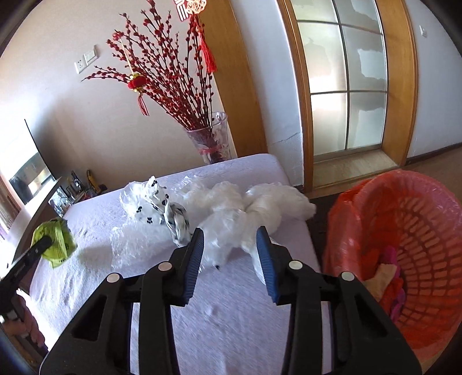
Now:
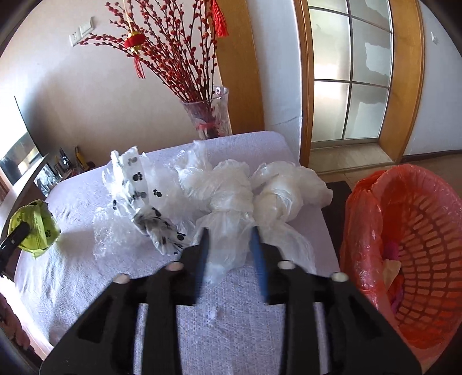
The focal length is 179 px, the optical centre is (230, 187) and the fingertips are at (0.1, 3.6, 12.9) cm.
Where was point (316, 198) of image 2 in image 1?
[297, 212]
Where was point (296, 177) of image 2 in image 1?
[277, 196]
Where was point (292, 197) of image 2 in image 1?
[271, 213]
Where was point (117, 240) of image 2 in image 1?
[132, 254]
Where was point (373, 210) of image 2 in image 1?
[351, 219]
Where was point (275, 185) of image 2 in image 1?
[258, 203]
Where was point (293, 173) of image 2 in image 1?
[274, 192]
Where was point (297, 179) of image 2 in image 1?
[278, 197]
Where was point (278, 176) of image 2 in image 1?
[261, 196]
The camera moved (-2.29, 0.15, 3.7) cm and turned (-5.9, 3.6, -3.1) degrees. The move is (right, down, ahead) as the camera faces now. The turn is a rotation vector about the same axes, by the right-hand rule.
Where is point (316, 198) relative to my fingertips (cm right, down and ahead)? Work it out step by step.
Match in image 1: (297, 212)
Lens distortion: too large to triangulate
Depth by eye ≈ 17.5 cm
Right of the camera ≈ 9.2 cm
Down from the camera ≈ 1.1 cm
Offset = (right, down, depth) − fingertips = (9.2, 1.1, 17.5) − (0.1, 3.6, 12.9) = (9.1, -2.5, 4.6) cm
Between the fingers? no
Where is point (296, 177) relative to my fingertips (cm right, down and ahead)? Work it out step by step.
Match in image 1: (277, 196)
Lens distortion: small
Corrected for the turn = (277, 196) rotated by (5.9, -3.6, 3.1) degrees = (265, 180)
Disparity in x = 265 − 296 = -31 px
Pixels from centre = 265 − 230 = 35 px
Depth = (focal length × move right − pixels from centre × move ahead) / disparity = (179 × (-2.29) − 35 × 3.7) / (-31) = (-409.91 − 129.5) / (-31) = -539.41 / (-31) = 17.4 cm
Right of the camera ≈ 6.7 cm
Down from the camera ≈ -1.1 cm
Offset = (right, down, depth) − fingertips = (6.7, -1.1, 17.4) − (0.1, 3.6, 12.9) = (6.6, -4.7, 4.5) cm
Between the fingers? no
